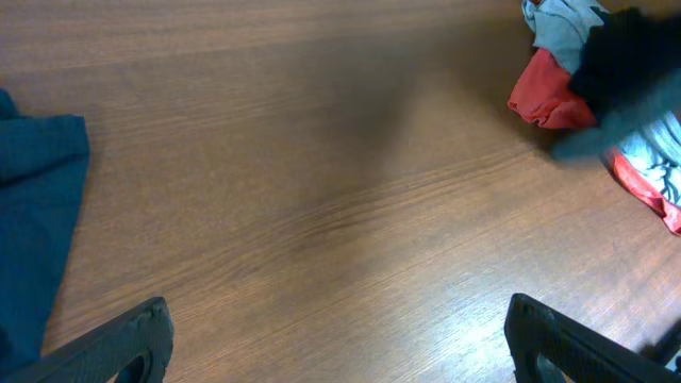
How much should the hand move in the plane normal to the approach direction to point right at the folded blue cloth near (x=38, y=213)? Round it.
25cm to the left / 7cm down
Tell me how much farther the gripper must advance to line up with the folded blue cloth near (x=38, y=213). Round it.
18cm
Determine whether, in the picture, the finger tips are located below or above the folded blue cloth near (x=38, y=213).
below
